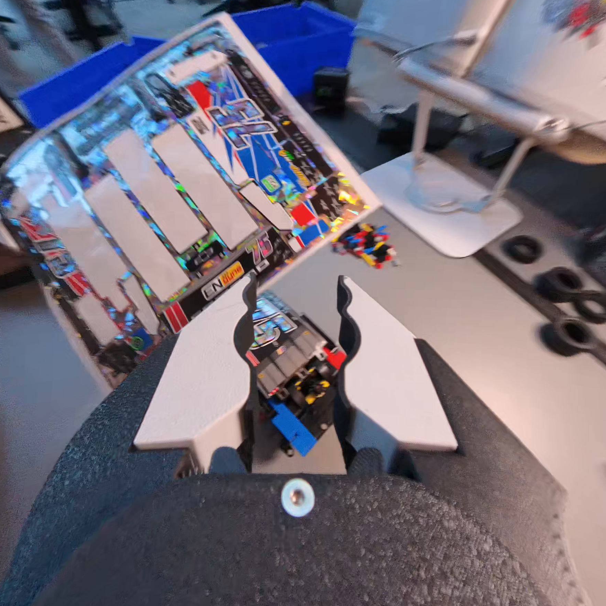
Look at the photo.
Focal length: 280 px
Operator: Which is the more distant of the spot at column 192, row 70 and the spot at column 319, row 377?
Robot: The spot at column 319, row 377
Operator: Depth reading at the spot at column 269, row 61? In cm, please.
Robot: 54.8 centimetres
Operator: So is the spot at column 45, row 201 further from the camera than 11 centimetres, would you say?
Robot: Yep
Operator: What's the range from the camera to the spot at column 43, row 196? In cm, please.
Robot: 17.0 centimetres
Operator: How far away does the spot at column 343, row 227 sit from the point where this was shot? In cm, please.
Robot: 16.4 centimetres
